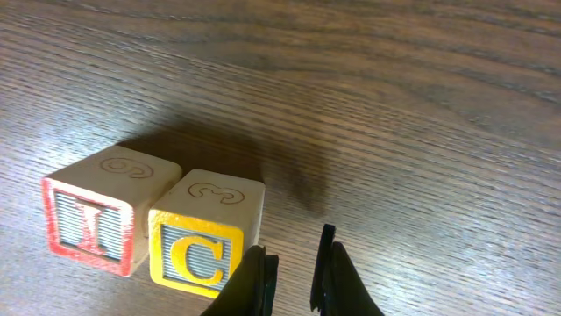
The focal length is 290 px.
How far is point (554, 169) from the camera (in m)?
0.09
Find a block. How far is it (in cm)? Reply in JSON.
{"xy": [102, 192], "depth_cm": 8.4}
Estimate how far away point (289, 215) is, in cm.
11.1
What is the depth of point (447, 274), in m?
0.11
